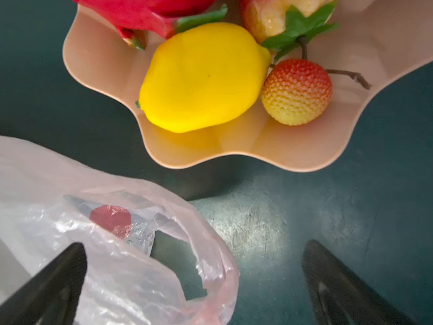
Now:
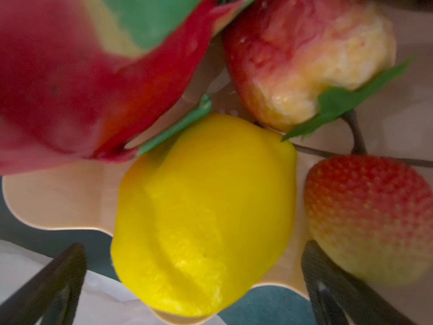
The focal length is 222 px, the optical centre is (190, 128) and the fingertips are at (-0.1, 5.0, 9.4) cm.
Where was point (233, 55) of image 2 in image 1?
out of view
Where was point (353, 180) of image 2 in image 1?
[291, 68]
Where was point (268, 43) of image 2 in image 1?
out of view
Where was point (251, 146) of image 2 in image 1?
[243, 39]
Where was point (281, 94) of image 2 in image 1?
[267, 10]
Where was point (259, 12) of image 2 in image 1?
out of view
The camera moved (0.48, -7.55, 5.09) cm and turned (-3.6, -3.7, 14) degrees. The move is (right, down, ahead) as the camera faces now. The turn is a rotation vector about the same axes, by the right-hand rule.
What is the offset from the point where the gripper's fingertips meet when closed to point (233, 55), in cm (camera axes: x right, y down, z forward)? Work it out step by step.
Same point in image 1: out of view, so can't triangulate
Depth ≈ 8.8 cm
Right of the camera ≈ 1.7 cm
Down from the camera ≈ -2.7 cm
Offset = (right, down, depth) - fingertips = (1.7, -2.7, 8.8) - (-0.1, 5.0, 9.4) = (1.8, -7.7, -0.6) cm
Is that point where the fingertips would close? no
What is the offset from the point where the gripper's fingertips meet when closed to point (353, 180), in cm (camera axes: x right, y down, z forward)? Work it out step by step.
Same point in image 1: (291, 68)
Lens distortion: small
Corrected for the turn = (291, 68) rotated by (3.6, 3.7, -14) degrees = (291, 25)
Parallax in y = 25 - 180 = -155 px
Pixels from centre = 25 - 128 = -103 px
Depth = (focal length * move down - pixels from centre * move ahead) / parallax = (222 * (-7.55) - (-103) * 5.09) / (-155) = (-1676.1 - (-524.27)) / (-155) = -1151.83 / (-155) = 7.4 cm
Right of the camera ≈ 5.4 cm
Down from the camera ≈ 1.6 cm
Offset = (right, down, depth) - fingertips = (5.4, 1.6, 7.4) - (-0.1, 5.0, 9.4) = (5.5, -3.4, -2.0) cm
Is that point where the fingertips would close? no
